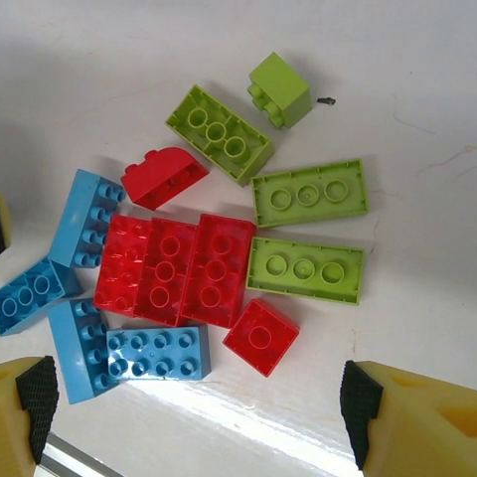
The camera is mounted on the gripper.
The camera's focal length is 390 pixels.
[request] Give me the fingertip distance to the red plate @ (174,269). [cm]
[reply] 15 centimetres
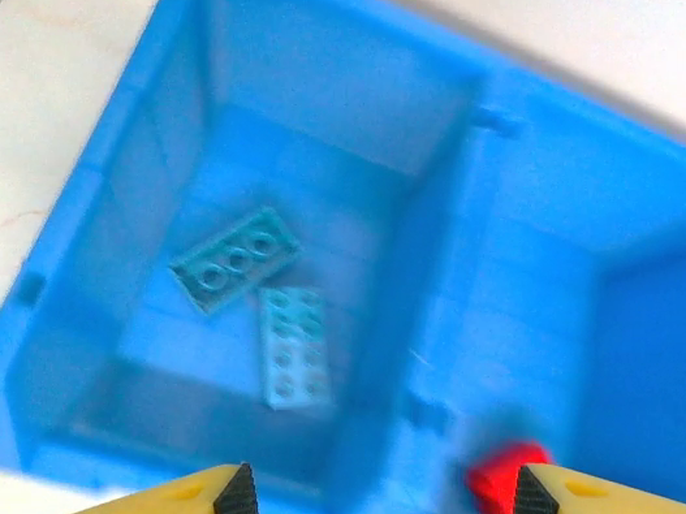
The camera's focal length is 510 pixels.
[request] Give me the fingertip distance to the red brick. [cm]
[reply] 21 centimetres
